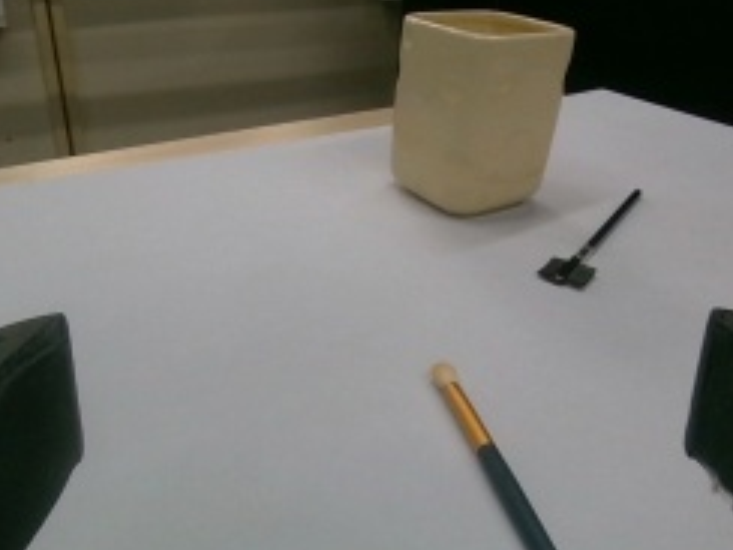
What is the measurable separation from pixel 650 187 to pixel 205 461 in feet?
1.298

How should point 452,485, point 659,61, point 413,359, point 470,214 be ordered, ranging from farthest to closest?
1. point 659,61
2. point 470,214
3. point 413,359
4. point 452,485

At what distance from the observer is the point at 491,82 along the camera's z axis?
37.2cm

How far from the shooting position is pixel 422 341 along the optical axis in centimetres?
29.8

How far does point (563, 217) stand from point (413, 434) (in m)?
0.238

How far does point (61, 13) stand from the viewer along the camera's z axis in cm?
134.3

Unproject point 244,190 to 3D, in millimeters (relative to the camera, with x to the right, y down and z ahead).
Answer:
(-82, -56, 430)

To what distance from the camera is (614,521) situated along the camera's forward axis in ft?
0.714

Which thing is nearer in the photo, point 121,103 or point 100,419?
point 100,419

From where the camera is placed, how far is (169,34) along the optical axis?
150.4cm

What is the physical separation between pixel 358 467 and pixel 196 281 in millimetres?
146

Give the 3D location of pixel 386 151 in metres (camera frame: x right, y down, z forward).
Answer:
(0.014, -0.096, 0.514)

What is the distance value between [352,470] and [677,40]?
1131mm

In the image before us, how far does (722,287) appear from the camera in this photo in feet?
1.199

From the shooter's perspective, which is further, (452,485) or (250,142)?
(250,142)

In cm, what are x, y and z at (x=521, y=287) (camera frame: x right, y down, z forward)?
(8.0, 0.7, 34.8)

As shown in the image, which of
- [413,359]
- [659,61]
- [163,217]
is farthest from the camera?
[659,61]

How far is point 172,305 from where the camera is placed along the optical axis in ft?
1.007

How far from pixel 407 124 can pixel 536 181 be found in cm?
9.2

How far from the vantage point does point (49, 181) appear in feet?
1.370

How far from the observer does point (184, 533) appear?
0.196 m

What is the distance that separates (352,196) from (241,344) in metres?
0.178
